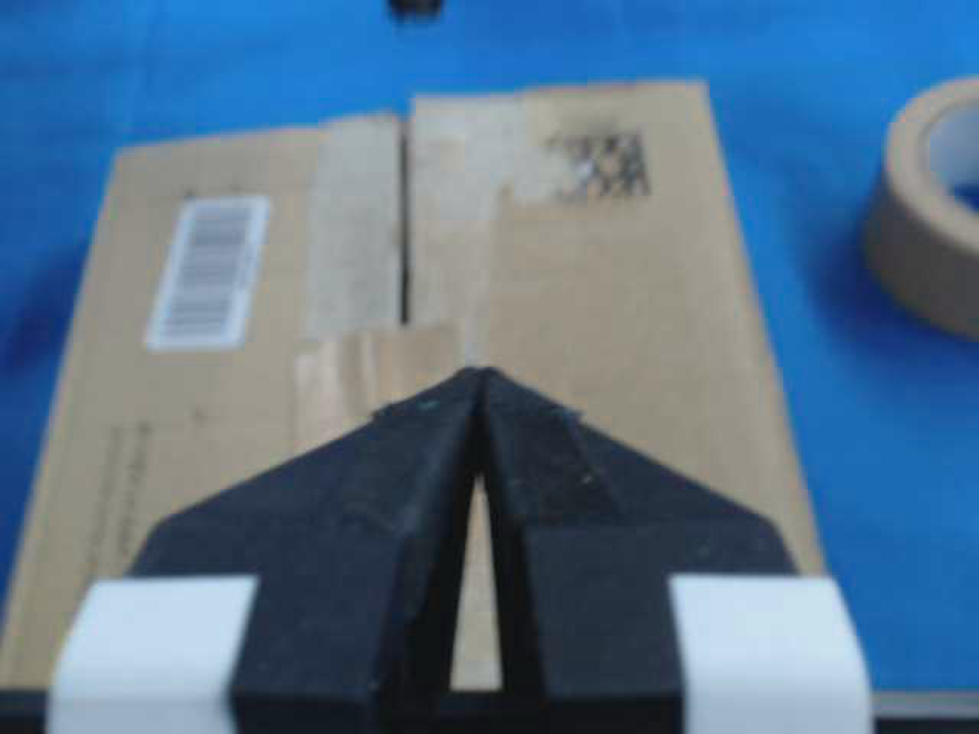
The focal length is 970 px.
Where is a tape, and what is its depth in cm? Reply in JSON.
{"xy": [923, 230], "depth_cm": 37.0}
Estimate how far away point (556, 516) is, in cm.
7.7
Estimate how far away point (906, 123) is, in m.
0.401
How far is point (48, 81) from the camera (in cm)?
53.9
